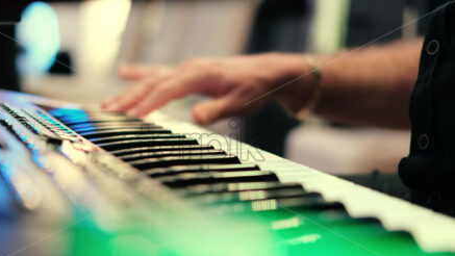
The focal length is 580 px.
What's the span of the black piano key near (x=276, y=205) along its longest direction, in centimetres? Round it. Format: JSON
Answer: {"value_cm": 8}
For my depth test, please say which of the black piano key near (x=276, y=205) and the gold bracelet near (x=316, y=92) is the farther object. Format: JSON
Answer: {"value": "gold bracelet"}
